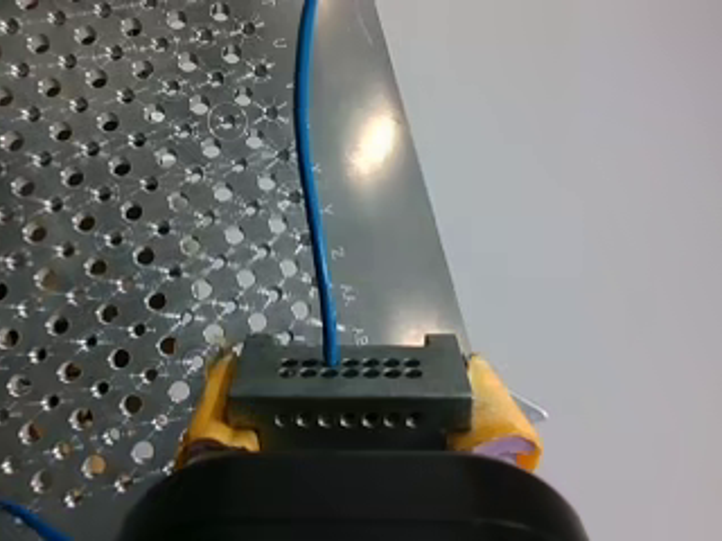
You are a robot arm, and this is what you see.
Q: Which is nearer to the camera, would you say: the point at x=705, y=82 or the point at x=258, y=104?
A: point at x=258, y=104
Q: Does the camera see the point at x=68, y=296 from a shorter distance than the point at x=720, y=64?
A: Yes
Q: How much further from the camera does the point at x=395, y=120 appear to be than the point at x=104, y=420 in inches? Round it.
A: 2
